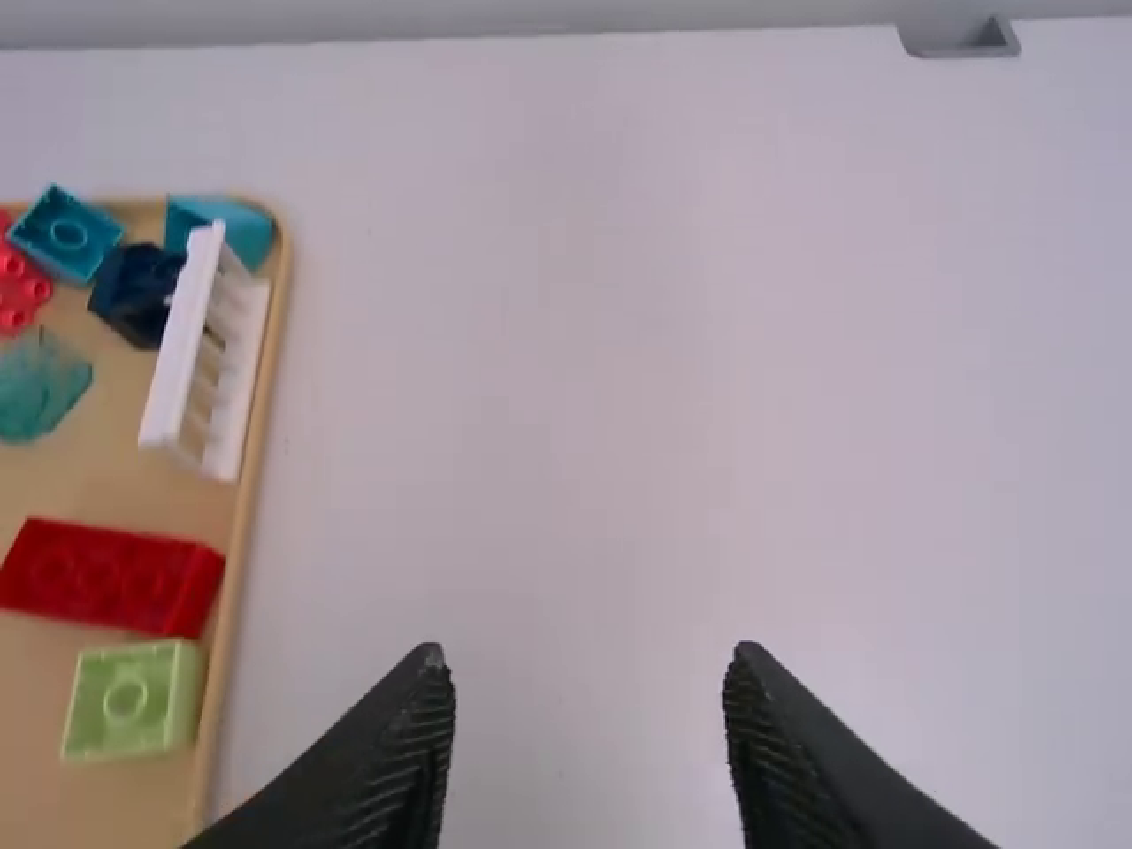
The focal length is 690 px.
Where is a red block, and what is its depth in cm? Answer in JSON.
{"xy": [80, 573], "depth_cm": 23.1}
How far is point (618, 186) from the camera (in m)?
0.34
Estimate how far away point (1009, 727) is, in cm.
23.4
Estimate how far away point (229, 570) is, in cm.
24.3
